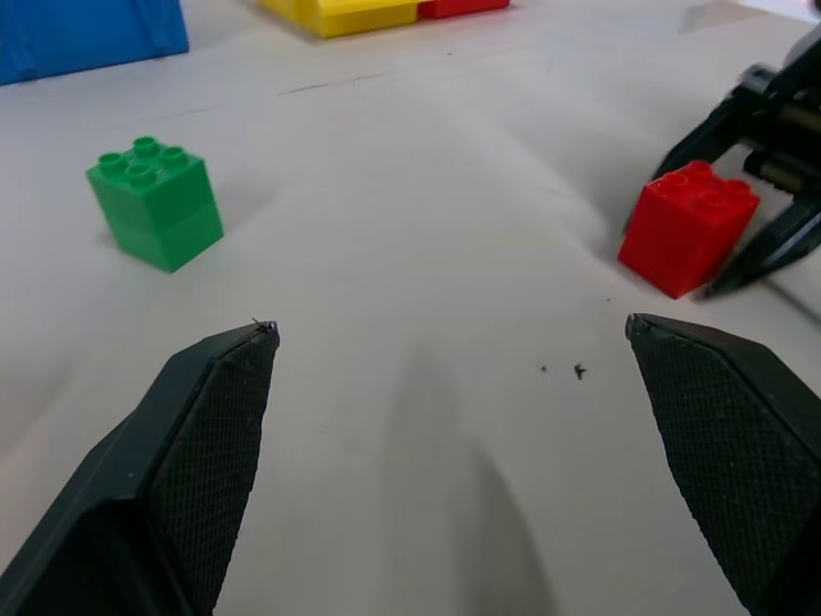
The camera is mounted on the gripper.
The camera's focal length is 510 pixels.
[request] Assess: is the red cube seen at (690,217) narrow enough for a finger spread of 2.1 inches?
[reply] yes
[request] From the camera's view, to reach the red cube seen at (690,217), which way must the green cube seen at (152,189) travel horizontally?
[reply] right
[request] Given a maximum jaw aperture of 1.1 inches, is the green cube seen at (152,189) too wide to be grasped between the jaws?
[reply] yes
